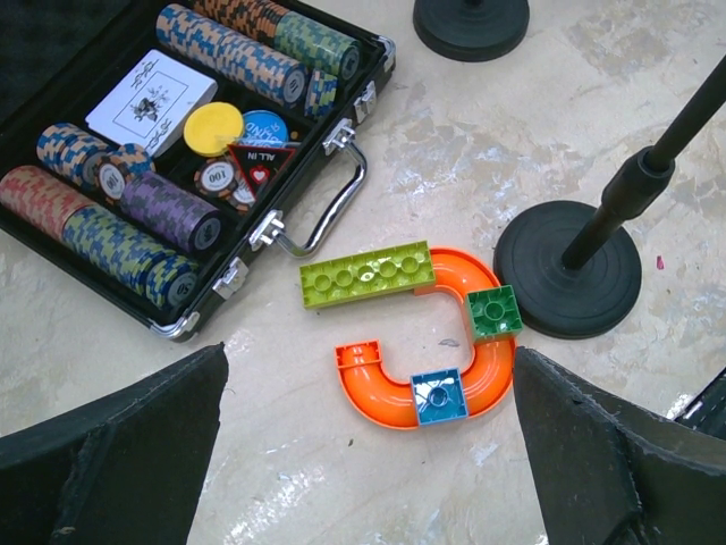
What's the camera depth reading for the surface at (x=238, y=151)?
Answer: Roughly 40.1 centimetres.
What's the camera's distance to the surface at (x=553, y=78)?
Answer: Close to 43.2 centimetres.
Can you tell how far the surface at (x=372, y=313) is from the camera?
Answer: Depth: 36.7 centimetres.
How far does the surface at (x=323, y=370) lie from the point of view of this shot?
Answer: 35.5 centimetres or so.
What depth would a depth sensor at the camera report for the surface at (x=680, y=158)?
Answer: I'd estimate 39.3 centimetres.
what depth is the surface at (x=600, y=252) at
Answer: Depth: 35.3 centimetres.
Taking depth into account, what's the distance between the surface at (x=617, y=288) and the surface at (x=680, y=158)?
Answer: Just about 14.4 centimetres.
